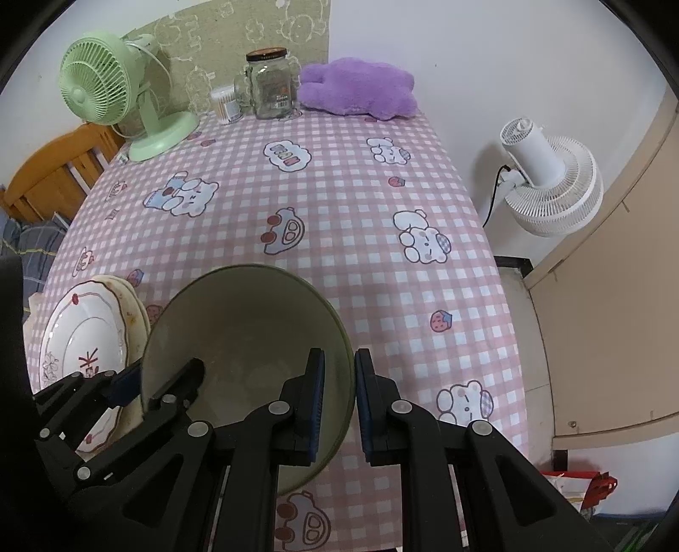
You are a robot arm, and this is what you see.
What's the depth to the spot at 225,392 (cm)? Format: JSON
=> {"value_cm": 15.4}
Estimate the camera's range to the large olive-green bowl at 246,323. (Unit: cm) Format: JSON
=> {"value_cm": 16.2}
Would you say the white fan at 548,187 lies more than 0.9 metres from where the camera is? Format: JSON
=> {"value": false}
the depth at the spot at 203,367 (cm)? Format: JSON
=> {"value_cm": 15.1}
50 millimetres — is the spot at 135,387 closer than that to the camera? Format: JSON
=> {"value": false}
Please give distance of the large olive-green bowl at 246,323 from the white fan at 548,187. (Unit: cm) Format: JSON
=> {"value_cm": 63.6}
